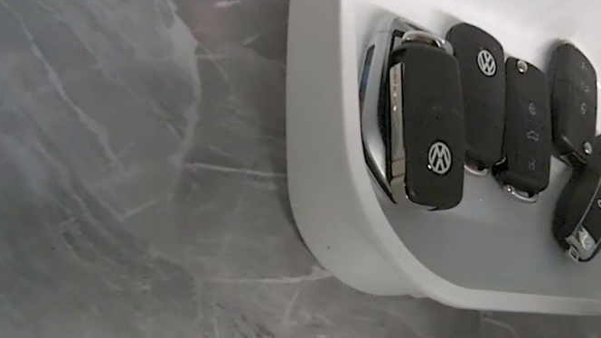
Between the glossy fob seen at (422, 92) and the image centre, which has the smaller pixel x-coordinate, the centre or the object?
the centre

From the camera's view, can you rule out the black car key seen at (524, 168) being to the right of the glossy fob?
no

